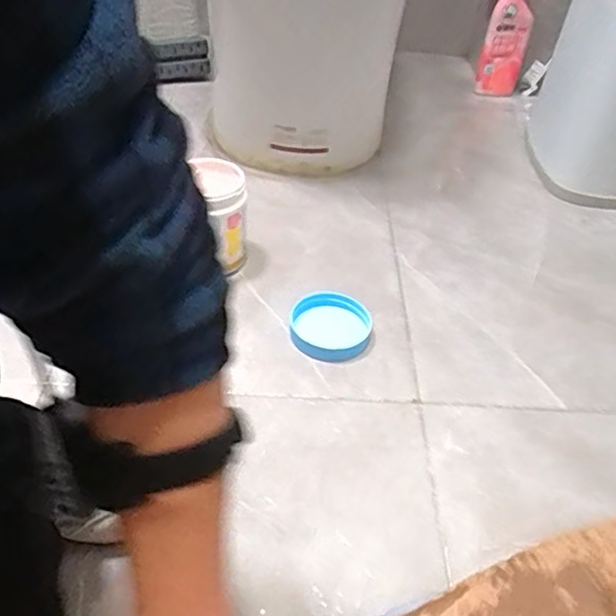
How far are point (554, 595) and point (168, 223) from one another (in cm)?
36.9

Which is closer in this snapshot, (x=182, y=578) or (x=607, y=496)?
(x=182, y=578)

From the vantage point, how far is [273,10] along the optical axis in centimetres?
79.1

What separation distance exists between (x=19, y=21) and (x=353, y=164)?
2.673ft

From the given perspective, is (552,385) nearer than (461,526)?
No

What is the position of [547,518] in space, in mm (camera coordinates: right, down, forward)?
(221, 194, 554)

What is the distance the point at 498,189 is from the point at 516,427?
1.573ft

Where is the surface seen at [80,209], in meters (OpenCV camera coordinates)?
(-0.079, -0.034, 0.208)

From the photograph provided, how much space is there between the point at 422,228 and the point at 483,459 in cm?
39.4

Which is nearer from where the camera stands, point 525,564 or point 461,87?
point 525,564

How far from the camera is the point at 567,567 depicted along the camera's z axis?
43.5 centimetres

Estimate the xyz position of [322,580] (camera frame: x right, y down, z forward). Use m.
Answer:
(0.012, 0.228, 0.505)

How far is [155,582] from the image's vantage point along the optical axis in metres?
0.31

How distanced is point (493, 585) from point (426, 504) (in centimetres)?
13.3

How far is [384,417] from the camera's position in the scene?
2.077 feet

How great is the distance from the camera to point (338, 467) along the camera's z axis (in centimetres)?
58.2

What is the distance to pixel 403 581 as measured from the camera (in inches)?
19.95

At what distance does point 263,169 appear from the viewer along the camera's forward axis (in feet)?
3.03

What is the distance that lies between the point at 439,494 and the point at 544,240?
456mm

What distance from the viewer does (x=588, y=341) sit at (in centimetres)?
71.5

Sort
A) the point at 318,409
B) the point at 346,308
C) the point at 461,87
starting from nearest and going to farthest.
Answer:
the point at 318,409, the point at 346,308, the point at 461,87

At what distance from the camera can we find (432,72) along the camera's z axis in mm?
1199

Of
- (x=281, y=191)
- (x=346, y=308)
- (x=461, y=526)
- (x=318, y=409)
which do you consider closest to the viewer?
(x=461, y=526)
